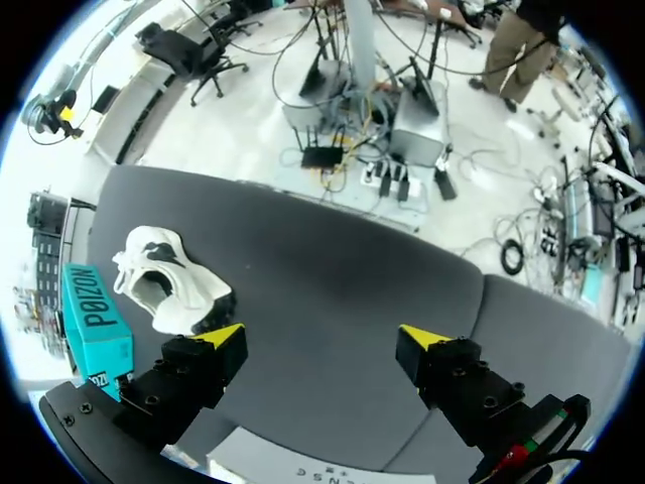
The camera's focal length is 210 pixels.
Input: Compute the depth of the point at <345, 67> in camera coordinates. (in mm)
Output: Approximately 859 mm.
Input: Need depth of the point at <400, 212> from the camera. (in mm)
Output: 898 mm from the camera.
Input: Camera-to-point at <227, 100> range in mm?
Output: It's 1402 mm away.
